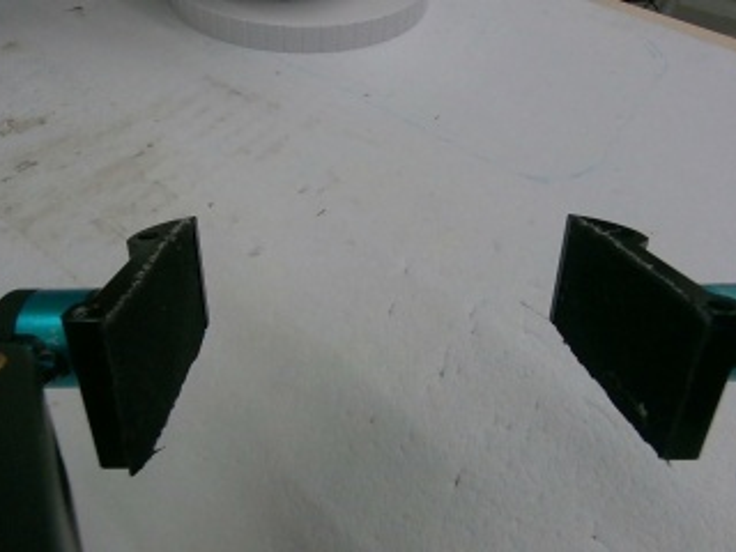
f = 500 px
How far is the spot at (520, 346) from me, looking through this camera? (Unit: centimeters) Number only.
16.7
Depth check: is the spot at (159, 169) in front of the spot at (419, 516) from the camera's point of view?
nope
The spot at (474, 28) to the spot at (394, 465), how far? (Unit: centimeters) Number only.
26.9
